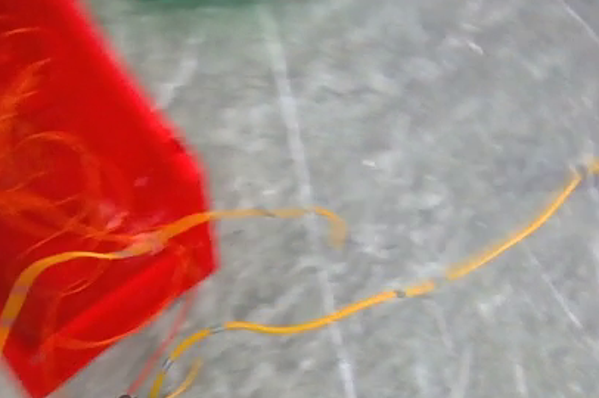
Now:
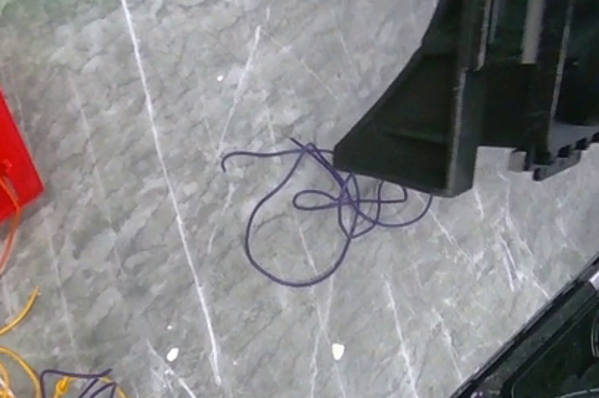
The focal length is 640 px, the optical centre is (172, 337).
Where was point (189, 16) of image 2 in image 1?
[343, 104]
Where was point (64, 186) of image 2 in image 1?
[224, 262]
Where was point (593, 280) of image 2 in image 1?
out of view
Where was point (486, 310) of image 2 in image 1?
out of view
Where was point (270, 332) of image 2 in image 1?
out of view
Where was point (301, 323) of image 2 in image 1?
out of view
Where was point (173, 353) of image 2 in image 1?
out of view
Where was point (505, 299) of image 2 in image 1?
out of view
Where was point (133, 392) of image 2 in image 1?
out of view
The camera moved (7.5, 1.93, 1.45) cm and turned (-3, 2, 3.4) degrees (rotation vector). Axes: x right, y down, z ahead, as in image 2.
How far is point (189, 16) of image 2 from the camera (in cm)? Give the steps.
Match in image 1: (343, 104)
Lens distortion: small
Without the rotation = (343, 104) rotated by (3, -2, -3.4) degrees = (307, 58)
Parallax in x = 307 − 189 = 118 px
Pixels from centre = 307 − 172 = 135 px
Depth = (focal length × move right − pixels from centre × move ahead) / parallax = (640 × 7.5 − 135 × 1.45) / 118 = (4800 − 195.75) / 118 = 4604.25 / 118 = 39.0 cm
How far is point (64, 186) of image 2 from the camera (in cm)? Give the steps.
Match in image 1: (224, 262)
Lens distortion: small
Without the rotation = (224, 262) rotated by (3, -2, -3.4) degrees = (196, 226)
Parallax in x = 196 − 64 = 132 px
Pixels from centre = 196 − 172 = 24 px
Depth = (focal length × move right − pixels from centre × move ahead) / parallax = (640 × 7.5 − 24 × 1.45) / 132 = (4800 − 34.8) / 132 = 4765.2 / 132 = 36.1 cm
